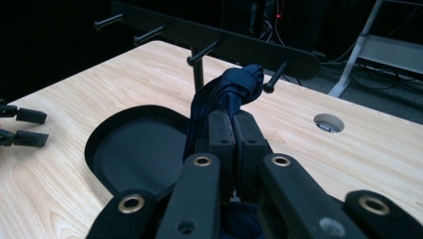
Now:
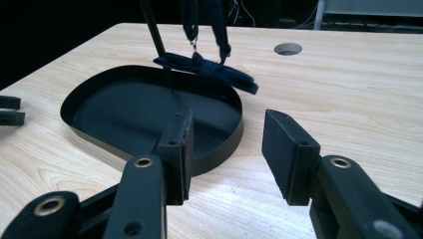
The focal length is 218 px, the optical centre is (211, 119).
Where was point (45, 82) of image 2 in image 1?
[73, 95]
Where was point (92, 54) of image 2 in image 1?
[124, 72]
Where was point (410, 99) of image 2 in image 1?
out of view
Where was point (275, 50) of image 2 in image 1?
[315, 120]
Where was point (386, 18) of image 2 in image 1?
[421, 74]
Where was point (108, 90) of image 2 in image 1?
[135, 125]
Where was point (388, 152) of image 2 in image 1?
out of view
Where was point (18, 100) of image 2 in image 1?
[44, 116]
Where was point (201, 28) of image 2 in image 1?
hidden
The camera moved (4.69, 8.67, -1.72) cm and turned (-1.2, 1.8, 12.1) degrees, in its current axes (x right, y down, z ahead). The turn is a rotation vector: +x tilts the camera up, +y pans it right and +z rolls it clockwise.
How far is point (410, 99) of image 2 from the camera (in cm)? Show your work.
Match in image 1: out of view, so can't triangulate
Depth ≈ 26.7 cm
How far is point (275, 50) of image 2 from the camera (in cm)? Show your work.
Match in image 1: (315, 120)
Lens distortion: small
Without the rotation = (315, 120) rotated by (1.2, -1.8, -12.1) degrees = (304, 95)
Parallax in y = 95 - 50 = 45 px
Pixels from centre = 95 - 119 = -24 px
Depth = (focal length * move down - pixels from centre * move ahead) / parallax = (218 * 8.67 - (-24) * (-1.72)) / 45 = (1890.06 - 41.28) / 45 = 1848.78 / 45 = 41.1 cm
